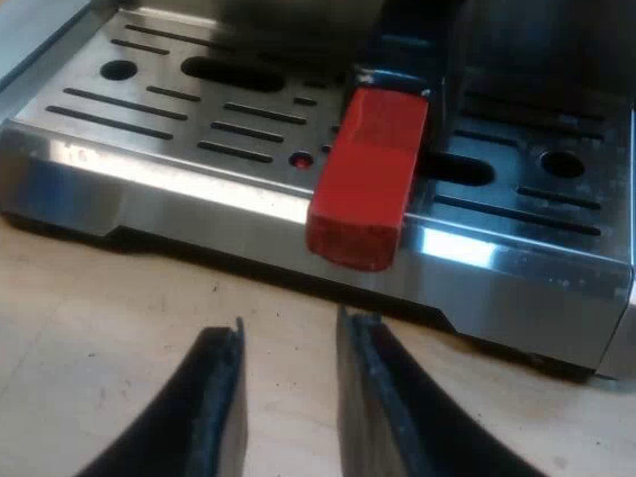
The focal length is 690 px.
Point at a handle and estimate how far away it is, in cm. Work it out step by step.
Position in the image: (359, 201)
Endpoints: (325, 168), (409, 187)
Apparent size = √((409 - 325)² + (187 - 168)²) = 86 px
Physical size ≈ 2.0 cm
Distance from the camera = focal length · physical size / apparent size = 690 · 2.0 / 86 = 16.0 cm
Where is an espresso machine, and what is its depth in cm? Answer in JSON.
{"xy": [394, 124], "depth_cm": 17.1}
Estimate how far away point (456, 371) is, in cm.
29.9
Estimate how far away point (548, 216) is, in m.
0.283
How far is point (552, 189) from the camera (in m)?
0.294
